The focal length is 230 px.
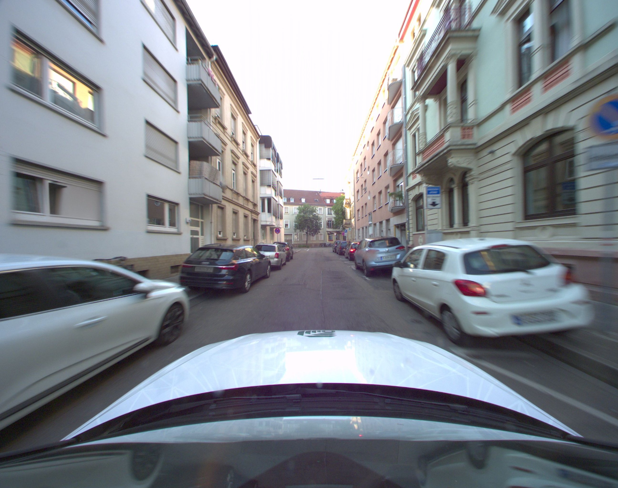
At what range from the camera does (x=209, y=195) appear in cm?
1166

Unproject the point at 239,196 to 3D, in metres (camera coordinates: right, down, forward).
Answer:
(-5.68, -3.49, 17.69)

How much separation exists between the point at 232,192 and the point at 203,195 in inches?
217

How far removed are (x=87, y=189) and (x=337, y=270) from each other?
32.3 ft

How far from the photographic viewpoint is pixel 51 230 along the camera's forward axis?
535 centimetres

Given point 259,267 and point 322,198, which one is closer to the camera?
point 259,267

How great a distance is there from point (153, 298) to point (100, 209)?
5.52 m

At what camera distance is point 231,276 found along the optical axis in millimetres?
6454

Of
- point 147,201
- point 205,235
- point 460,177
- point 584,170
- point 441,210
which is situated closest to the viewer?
point 584,170

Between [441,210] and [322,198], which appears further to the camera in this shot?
[322,198]

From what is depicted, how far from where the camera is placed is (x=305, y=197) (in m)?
69.4

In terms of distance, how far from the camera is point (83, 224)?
620 cm

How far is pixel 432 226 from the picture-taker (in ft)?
38.7

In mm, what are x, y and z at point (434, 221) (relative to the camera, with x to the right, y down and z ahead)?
(6044, -1066, 11568)

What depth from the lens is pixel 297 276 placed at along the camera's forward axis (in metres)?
10.3

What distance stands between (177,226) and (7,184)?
574 cm

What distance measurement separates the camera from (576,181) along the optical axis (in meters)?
5.06

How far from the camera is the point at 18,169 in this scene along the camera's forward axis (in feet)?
15.7

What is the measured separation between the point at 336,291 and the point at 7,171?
773cm

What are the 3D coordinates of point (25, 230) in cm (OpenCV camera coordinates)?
(-605, -25, 487)

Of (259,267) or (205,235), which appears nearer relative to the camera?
(259,267)

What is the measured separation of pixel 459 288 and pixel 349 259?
15.1m

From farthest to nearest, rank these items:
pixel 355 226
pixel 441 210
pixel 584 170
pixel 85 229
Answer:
pixel 355 226
pixel 441 210
pixel 85 229
pixel 584 170
